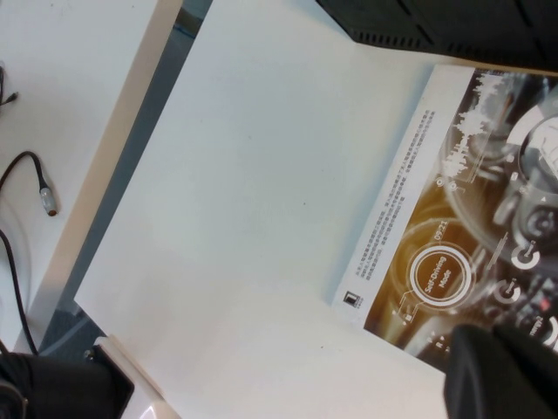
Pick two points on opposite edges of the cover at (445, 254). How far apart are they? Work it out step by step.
Physical size ≈ 19.9 cm
Endpoints: (445, 65), (445, 360)
Apparent size = 360 − 65 = 295 px
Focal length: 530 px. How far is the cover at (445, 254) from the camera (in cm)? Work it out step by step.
Depth = focal length × physical size ÷ apparent size = 530 × 19.9 ÷ 295 = 35.8 cm
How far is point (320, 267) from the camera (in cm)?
39.5
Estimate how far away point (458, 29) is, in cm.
33.4
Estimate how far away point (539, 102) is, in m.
0.32
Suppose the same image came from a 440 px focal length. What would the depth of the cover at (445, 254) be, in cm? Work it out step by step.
Depth = focal length × physical size ÷ apparent size = 440 × 19.9 ÷ 295 = 29.7 cm
